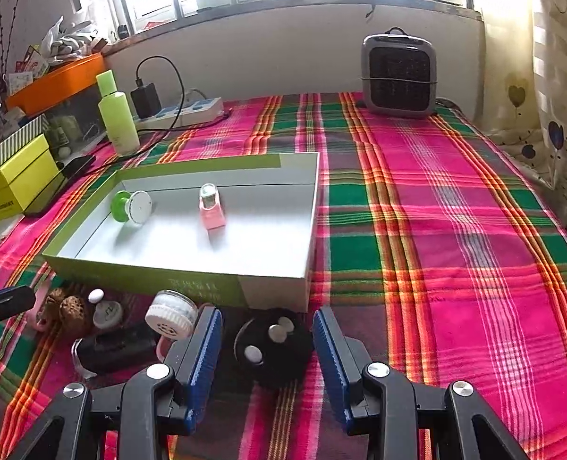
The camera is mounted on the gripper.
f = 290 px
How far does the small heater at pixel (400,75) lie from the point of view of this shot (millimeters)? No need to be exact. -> Roughly 369 mm.
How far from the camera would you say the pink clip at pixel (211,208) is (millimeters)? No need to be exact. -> Close to 241 mm.
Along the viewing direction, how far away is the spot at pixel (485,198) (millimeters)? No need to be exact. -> Its depth is about 245 mm.
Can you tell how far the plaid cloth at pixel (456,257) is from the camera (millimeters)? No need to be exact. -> Roughly 196 mm.
